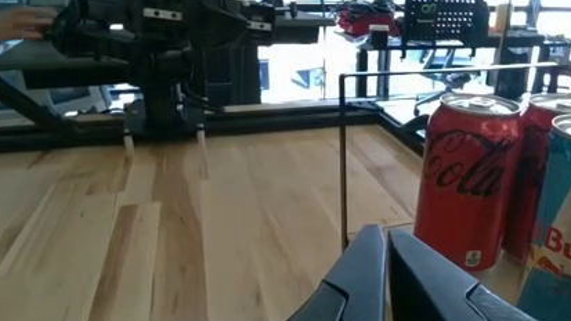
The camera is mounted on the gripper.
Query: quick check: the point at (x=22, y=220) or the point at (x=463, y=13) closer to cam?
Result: The point at (x=22, y=220).
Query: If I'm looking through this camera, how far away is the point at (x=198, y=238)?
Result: 46.9 centimeters.
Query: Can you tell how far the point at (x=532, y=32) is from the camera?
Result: 268.7 centimeters.
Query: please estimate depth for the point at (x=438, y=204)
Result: 29.6 centimeters.
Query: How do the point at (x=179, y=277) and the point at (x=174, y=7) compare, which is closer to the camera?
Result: The point at (x=179, y=277).
